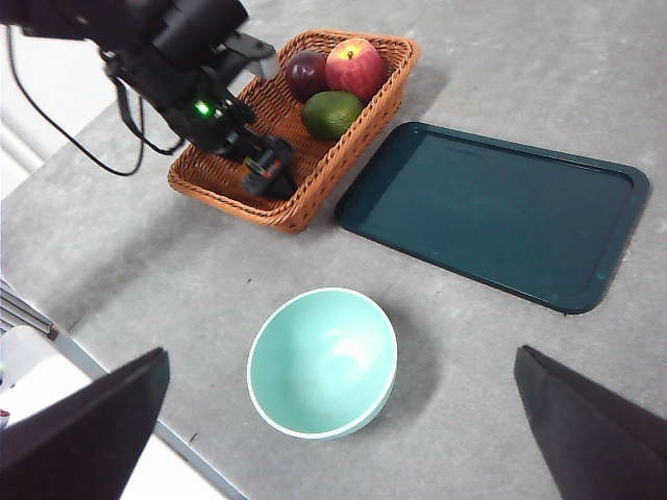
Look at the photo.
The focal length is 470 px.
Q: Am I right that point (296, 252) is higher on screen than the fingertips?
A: Yes.
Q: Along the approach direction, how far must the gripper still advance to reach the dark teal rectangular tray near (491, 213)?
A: That'd be 32.9 centimeters.
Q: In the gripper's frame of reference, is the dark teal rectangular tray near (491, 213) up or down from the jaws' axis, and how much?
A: The gripper should go 5.9 centimeters down.
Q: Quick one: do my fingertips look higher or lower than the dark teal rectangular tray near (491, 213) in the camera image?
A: The fingertips are lower in the camera image.
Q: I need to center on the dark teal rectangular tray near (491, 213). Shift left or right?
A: Right, I think.
